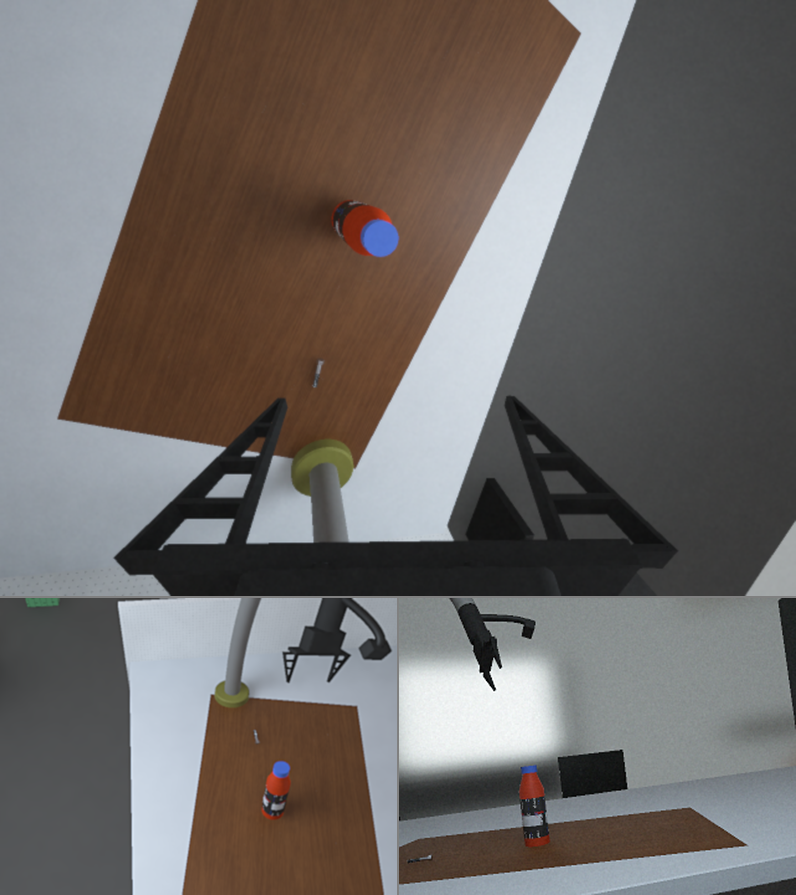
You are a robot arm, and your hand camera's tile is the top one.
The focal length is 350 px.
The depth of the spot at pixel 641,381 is 1796 millimeters.
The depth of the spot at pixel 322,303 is 449 millimeters.
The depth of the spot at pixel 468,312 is 521 millimeters.
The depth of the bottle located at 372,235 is 290 millimeters.
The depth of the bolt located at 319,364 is 465 millimeters.
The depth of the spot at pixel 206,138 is 357 millimeters.
